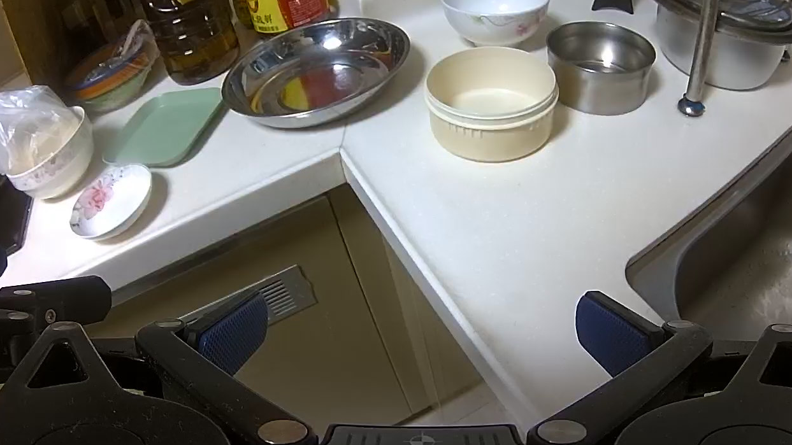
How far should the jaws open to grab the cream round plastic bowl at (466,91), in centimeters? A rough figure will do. 11
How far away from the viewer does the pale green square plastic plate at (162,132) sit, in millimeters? 513
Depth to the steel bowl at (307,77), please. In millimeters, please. 547
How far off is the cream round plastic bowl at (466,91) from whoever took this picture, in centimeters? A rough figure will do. 47
